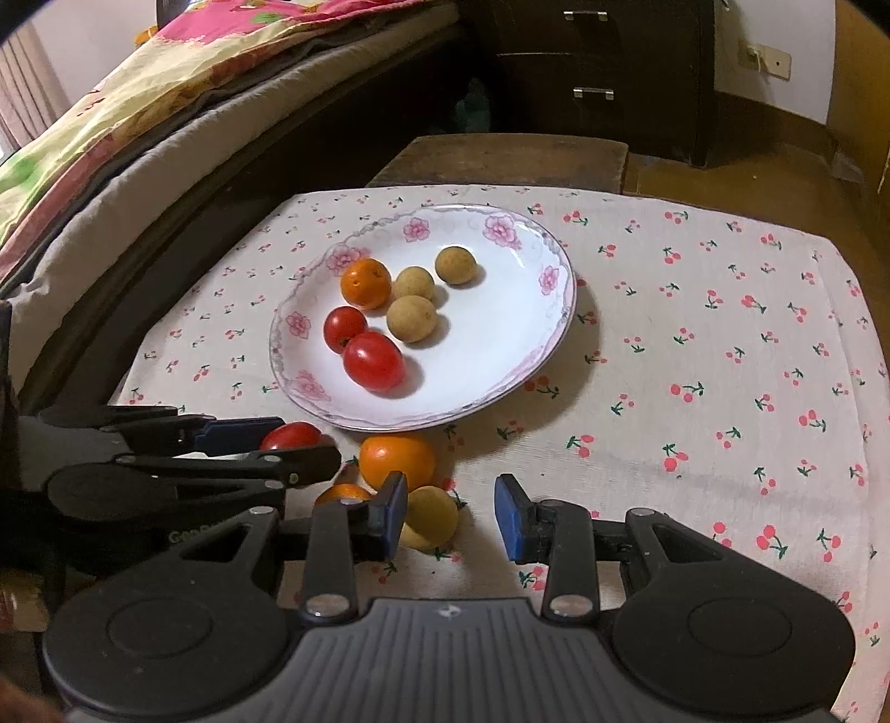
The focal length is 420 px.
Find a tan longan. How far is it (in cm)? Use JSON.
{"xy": [412, 317], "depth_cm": 23.4}
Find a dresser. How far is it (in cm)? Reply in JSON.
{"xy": [626, 71], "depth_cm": 64.8}
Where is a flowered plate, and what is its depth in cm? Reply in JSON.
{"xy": [502, 325], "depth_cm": 24.2}
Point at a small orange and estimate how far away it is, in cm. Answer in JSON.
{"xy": [366, 285], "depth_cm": 25.5}
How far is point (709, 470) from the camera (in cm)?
17.0
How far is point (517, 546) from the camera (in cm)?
9.8
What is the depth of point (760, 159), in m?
0.756
